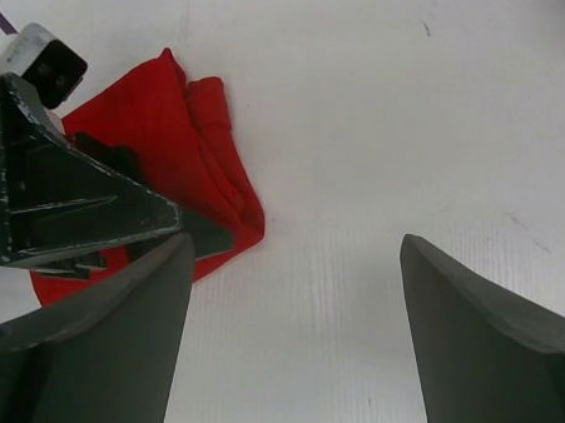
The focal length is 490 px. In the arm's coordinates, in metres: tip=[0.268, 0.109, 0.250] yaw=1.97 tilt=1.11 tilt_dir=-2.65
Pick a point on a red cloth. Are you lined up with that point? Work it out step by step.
Red cloth: at (174, 120)
Spot straight below the gripper: (358, 282)
Error right in the picture ≈ -0.139 m
Error up in the picture ≈ 0.129 m
Picture right, in the arm's axes = (cos(yaw), sin(yaw)) = (cos(1.97), sin(1.97)) = (-0.389, 0.921)
Picture up, in the arm's axes = (-sin(yaw), cos(yaw)) = (-0.921, -0.389)
Move = error right × picture right + error up × picture up = -0.139 × (-0.389, 0.921) + 0.129 × (-0.921, -0.389) = (-0.065, -0.178) m
Target = tip + move = (0.268, 0.109) + (-0.065, -0.178) = (0.203, -0.069) m
Length of the move = √((-0.065)² + (-0.178)²) = 0.189 m
Lined up (within 0.02 m)? 0.189 ≥ 0.02, so no
